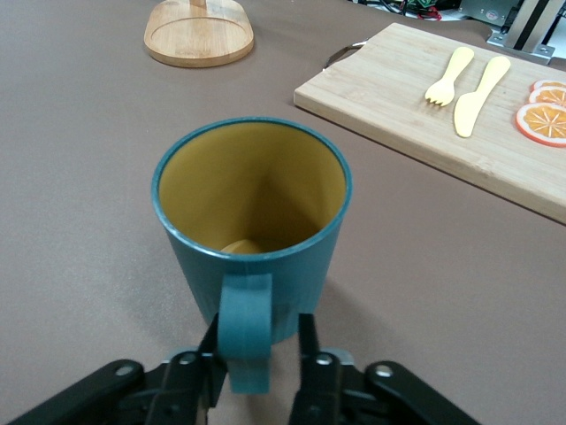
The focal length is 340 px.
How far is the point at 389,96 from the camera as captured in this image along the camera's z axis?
13.43 inches

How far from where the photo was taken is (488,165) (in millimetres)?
278

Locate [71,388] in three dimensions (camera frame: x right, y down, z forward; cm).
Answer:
(-6.4, 5.1, 10.1)

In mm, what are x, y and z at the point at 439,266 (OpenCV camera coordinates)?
(104, 34, 231)

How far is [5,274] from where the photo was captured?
0.216m

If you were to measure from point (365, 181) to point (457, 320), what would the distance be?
12.6cm

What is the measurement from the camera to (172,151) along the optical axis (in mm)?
151

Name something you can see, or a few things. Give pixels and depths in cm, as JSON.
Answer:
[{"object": "handle", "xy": [245, 336], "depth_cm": 11.4}]

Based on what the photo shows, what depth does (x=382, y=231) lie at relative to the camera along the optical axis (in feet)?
0.819

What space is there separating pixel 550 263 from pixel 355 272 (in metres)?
0.138

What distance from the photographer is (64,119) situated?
0.325 m

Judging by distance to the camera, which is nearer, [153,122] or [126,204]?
[126,204]

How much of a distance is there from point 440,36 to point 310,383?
52.1 centimetres

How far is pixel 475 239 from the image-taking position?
248 millimetres

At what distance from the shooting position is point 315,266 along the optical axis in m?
0.140

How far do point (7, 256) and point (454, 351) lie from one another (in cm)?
28.6

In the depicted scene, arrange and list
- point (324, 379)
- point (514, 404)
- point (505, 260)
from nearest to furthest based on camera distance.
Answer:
point (324, 379) < point (514, 404) < point (505, 260)

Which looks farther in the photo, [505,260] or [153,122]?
[153,122]
